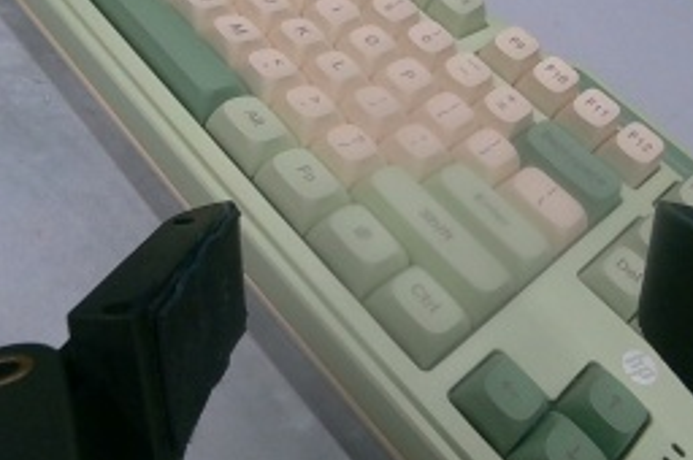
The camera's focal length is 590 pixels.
(1) Should someone behind the camera, looking the same way, grab the green key at [499, 401] with their left or right hand to avoid reaching across their body?
Solution: right
(2) Which way should the gripper drift, left or right, to steer clear of the green key at [499, 401]?
Solution: left
